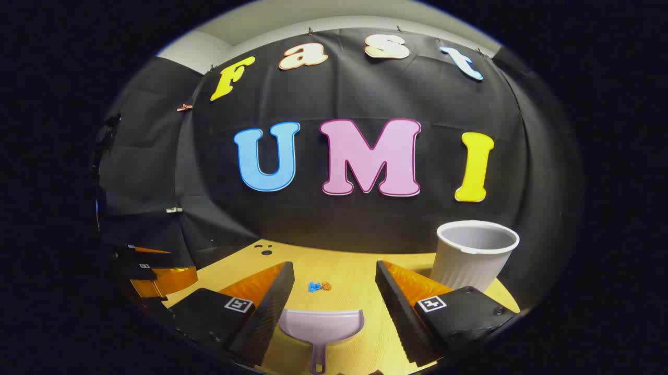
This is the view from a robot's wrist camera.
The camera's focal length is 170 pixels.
Comparing pixel x=279, y=95 and pixel x=370, y=77, the smaller distance from the camera belongs to pixel x=370, y=77.
Measured from the camera, pixel x=311, y=77 is 50.7 cm away.
Pixel x=359, y=147 and pixel x=279, y=95 sit about 41.3 cm from each other.
In this image, the depth of pixel x=359, y=147 is roughly 54.5 cm.
The camera sees pixel x=413, y=127 at a depth of 48.1 cm.
Pixel x=355, y=237 sits 65.1 cm from the camera.
